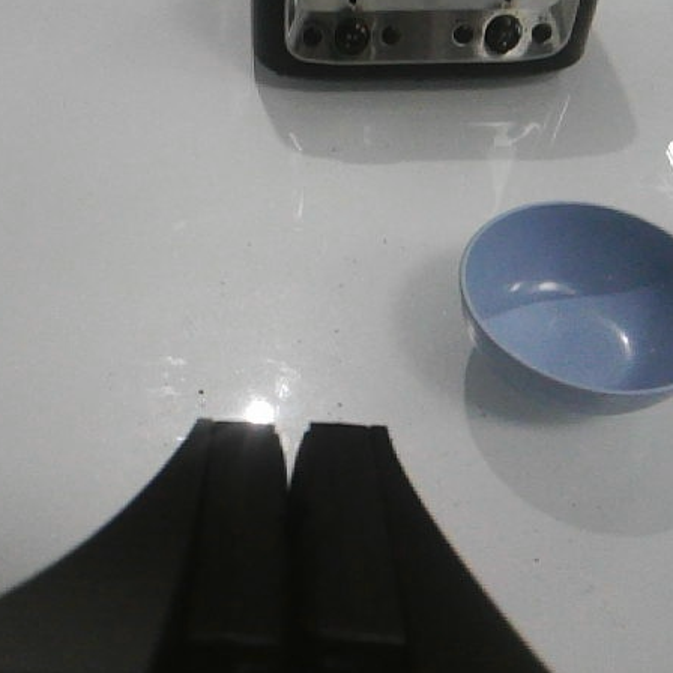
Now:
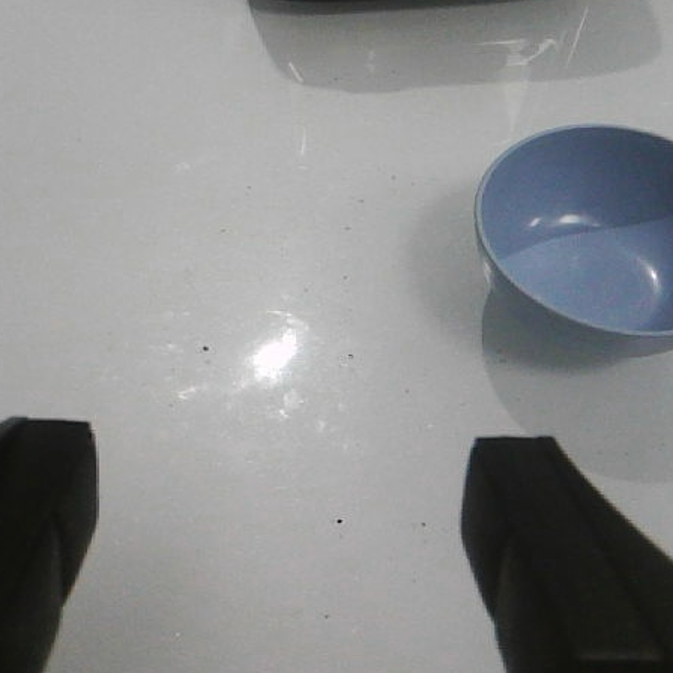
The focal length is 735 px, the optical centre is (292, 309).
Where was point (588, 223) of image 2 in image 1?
[565, 290]
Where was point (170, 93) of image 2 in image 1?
[178, 156]
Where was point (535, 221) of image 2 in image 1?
[516, 286]
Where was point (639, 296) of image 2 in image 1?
[611, 358]
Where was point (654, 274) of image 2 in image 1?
[626, 339]
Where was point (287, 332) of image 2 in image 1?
[280, 380]
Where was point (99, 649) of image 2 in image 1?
out of view
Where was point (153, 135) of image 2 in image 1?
[161, 193]
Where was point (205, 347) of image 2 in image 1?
[200, 391]
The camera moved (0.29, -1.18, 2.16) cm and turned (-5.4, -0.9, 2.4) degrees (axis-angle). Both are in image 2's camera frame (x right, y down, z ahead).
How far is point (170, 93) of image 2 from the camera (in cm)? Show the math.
Match in image 1: (178, 156)
Lens distortion: small
Without the rotation = (178, 156) rotated by (5.4, 0.9, -2.4) degrees = (179, 87)
Disparity in x = 179 − 170 = 9 px, too small to triangulate
Estimated depth ≈ 52.1 cm
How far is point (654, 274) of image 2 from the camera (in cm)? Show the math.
Match in image 1: (626, 339)
Lens distortion: small
Without the rotation = (626, 339) rotated by (5.4, 0.9, -2.4) degrees = (640, 255)
Disparity in y = 255 − 274 = -19 px
Pixels from centre = 255 − 309 = -54 px
Depth = (focal length × move down − pixels from centre × move ahead) ÷ disparity = (735 × (-1.18) − (-54) × 2.16) ÷ (-19) = (-867.3 − (-116.64)) ÷ (-19) = -750.66 ÷ (-19) = 39.5 cm
